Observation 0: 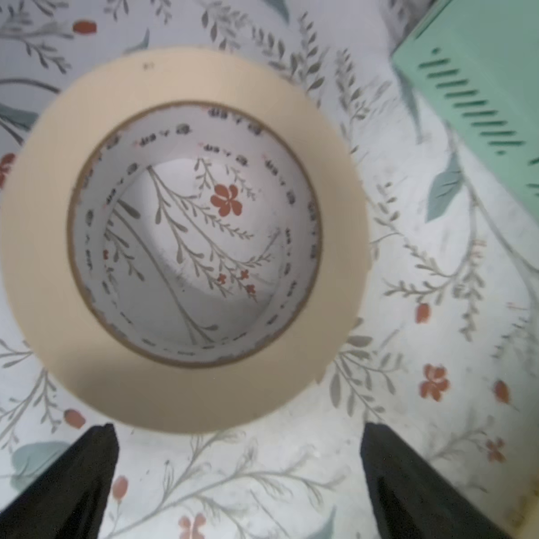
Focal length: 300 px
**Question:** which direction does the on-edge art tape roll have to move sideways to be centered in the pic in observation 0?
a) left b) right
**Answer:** b)

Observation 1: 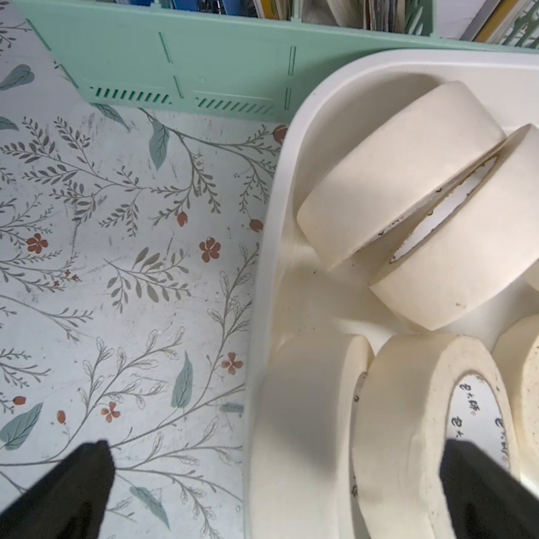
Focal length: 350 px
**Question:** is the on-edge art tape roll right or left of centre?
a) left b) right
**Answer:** b)

